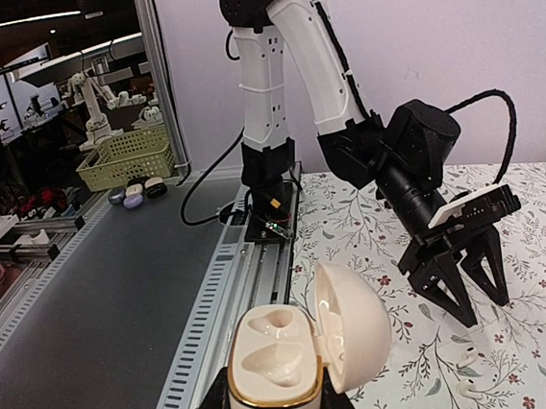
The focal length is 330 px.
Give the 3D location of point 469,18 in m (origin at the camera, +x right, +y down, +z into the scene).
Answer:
(0.434, -0.414, 0.555)

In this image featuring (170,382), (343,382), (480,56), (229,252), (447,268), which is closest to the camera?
(343,382)

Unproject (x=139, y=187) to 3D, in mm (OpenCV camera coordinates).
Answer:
(-333, -43, 776)

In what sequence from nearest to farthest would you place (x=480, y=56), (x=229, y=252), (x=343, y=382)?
1. (x=343, y=382)
2. (x=229, y=252)
3. (x=480, y=56)

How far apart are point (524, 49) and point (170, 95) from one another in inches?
34.04

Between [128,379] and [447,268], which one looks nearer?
[447,268]

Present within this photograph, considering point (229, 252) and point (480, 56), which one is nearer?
point (229, 252)

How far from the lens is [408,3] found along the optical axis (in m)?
0.57

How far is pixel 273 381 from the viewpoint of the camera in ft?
0.22

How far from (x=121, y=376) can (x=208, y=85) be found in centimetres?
62.1

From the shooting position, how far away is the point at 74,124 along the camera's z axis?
11.289 feet

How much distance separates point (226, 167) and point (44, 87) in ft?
12.20

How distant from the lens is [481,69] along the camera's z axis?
0.61 metres

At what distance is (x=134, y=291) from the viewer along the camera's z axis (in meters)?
0.48

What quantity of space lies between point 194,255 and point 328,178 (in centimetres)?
33.8

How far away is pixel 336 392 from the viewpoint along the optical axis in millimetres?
73

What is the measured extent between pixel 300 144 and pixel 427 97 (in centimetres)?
32.6

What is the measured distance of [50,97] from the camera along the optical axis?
3.23 m

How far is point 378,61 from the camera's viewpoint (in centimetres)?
64.8

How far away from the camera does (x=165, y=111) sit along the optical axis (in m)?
0.74

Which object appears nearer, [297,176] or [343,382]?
[343,382]

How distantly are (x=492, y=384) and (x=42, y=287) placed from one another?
0.73 meters

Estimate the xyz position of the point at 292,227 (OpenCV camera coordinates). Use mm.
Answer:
(35, 40, 574)
